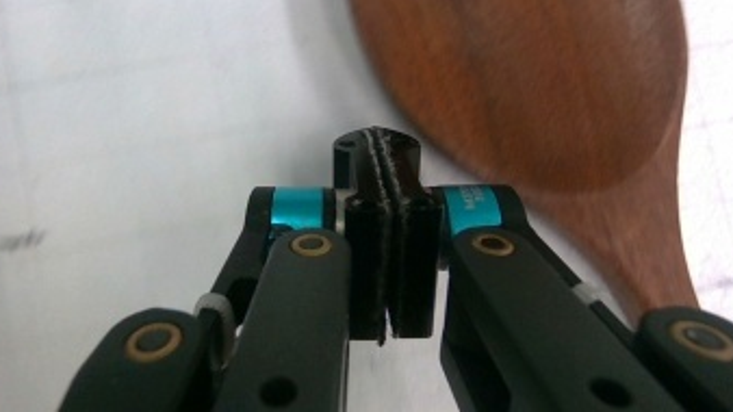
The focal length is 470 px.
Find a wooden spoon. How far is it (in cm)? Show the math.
Location: (523, 31)
Edges: (401, 110), (683, 98)
Apparent size = sqrt((683 - 401)**2 + (110 - 98)**2) = 282 px
Physical size ~ 7.1 cm
Distance = focal length * physical size / apparent size = 470 * 7.1 / 282 = 11.8 cm
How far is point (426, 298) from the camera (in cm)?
7.6
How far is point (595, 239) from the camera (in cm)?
10.6
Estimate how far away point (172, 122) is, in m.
0.11
